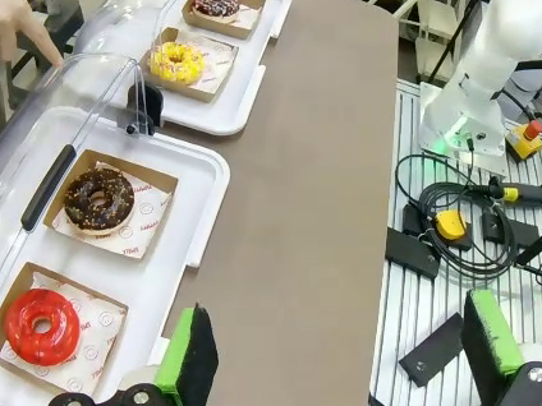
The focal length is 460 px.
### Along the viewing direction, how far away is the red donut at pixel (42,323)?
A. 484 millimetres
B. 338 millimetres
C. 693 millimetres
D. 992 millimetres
A. 484 millimetres

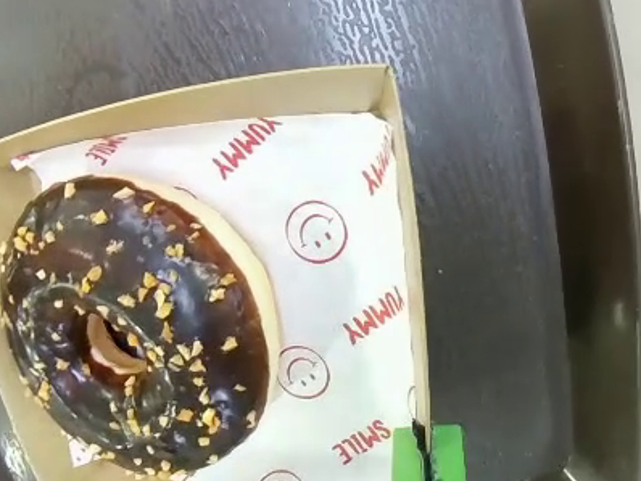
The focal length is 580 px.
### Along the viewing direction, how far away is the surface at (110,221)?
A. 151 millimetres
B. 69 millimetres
A. 151 millimetres

